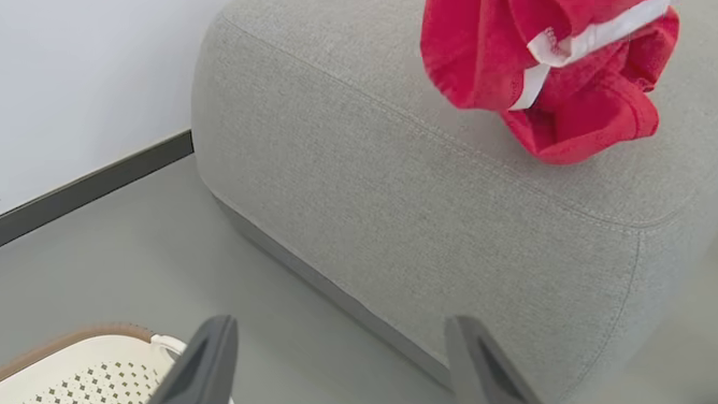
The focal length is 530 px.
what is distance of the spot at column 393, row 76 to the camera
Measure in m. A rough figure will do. 0.49 m.
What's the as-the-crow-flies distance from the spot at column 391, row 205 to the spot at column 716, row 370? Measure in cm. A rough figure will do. 56 cm.
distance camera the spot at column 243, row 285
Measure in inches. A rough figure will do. 29 in.
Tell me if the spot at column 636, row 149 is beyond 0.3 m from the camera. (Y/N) Y.
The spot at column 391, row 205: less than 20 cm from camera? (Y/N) N.
